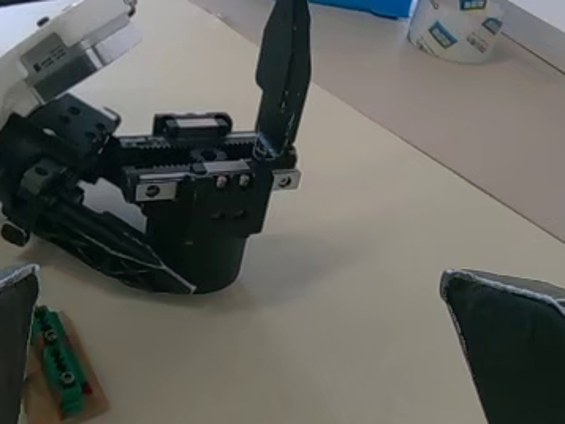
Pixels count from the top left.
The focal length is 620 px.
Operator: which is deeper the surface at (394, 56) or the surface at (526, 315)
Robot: The surface at (394, 56)
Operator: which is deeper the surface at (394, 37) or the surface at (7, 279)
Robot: The surface at (394, 37)
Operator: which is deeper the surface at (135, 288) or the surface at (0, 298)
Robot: The surface at (135, 288)
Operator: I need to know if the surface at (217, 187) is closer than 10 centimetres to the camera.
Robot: No
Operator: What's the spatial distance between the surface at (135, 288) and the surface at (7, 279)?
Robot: 18.6 centimetres
